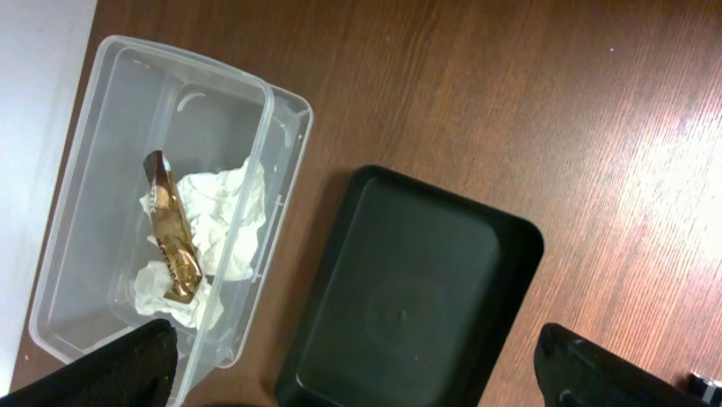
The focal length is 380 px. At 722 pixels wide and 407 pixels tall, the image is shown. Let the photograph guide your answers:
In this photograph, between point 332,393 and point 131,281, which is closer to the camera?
point 332,393

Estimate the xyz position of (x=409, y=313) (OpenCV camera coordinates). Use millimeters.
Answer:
(50, 114, 392)

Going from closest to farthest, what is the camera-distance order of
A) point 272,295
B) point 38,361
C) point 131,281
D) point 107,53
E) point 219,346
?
point 107,53 < point 219,346 < point 272,295 < point 131,281 < point 38,361

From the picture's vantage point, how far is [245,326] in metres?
0.428

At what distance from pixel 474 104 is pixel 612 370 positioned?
13.35 inches

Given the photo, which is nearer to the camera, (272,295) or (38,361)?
(272,295)

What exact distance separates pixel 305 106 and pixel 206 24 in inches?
6.34

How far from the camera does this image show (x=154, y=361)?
0.276ft

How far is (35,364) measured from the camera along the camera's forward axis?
1.665 ft

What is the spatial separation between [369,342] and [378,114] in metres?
0.243

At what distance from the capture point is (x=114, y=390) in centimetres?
7.1

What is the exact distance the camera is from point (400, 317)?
1.294 ft

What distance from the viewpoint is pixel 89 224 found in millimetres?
391

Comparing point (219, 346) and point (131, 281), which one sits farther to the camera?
point (131, 281)

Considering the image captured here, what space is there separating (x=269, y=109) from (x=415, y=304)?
23.9 centimetres

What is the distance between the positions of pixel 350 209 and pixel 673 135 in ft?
1.008

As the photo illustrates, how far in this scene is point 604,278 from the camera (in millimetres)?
356

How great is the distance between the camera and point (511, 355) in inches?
14.73

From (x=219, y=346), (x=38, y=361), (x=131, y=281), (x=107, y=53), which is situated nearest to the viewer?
(x=107, y=53)

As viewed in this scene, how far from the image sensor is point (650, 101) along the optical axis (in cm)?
34.4

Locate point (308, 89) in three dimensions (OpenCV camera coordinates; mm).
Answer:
(-58, -125, 411)

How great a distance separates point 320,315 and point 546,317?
22.9 centimetres

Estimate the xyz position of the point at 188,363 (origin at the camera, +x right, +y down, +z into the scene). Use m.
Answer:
(-0.156, 0.144, 0.334)
